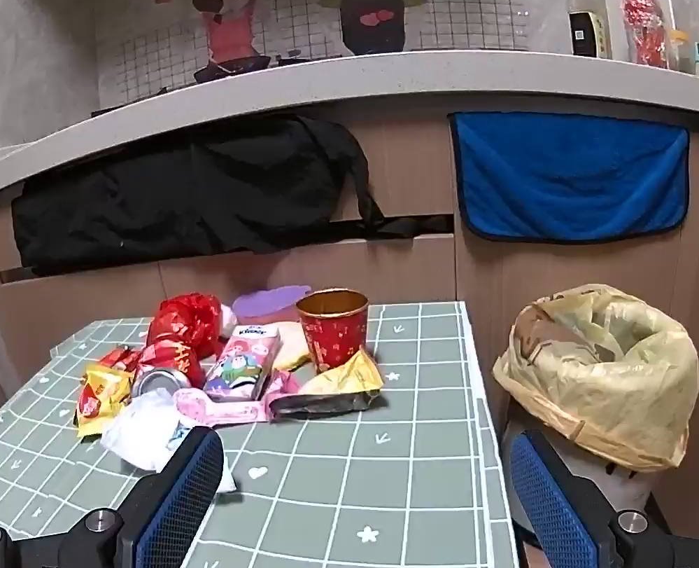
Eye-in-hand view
Query: Distance of the bin at (601, 372) relative to the tissue pack at (247, 361), in centimetres? A rough figure will do.
Result: roughly 36 cm
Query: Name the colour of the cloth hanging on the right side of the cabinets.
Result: The cloth is blue with a dark border.
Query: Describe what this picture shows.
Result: A gripper's two jaws face a table scattered with wrappers and other small items, with a lined bin beside it and kitchen cabinets behind.
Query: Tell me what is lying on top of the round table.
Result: The table has straight edges; wrappers, a cup and other clutter are on it.
Query: Work out which of the yellow wrapper at (349, 380) and the blue towel at (570, 176) is closer to the camera.
Result: It's the yellow wrapper.
